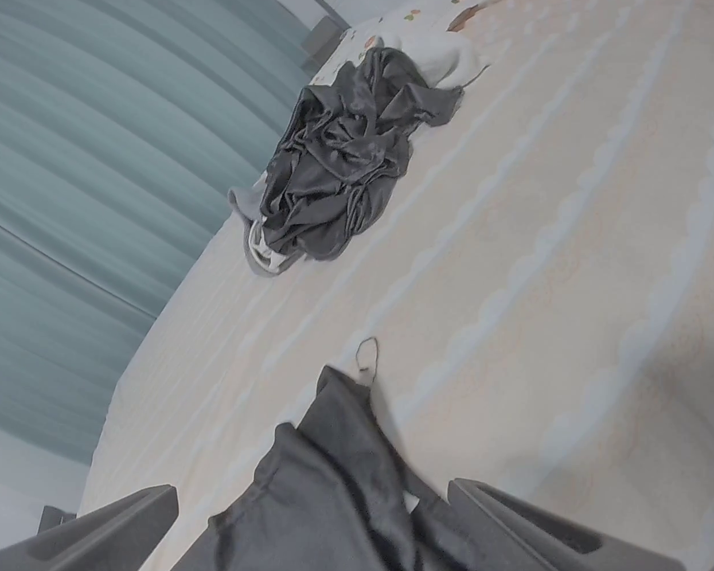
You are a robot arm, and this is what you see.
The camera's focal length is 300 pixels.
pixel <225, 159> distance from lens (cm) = 136.2
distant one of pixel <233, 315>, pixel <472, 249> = pixel <233, 315>
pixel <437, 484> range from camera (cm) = 13.3
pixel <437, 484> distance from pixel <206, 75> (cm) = 171.6
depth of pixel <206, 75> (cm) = 118.8
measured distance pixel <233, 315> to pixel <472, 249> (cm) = 38.6
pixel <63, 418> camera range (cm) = 134.2
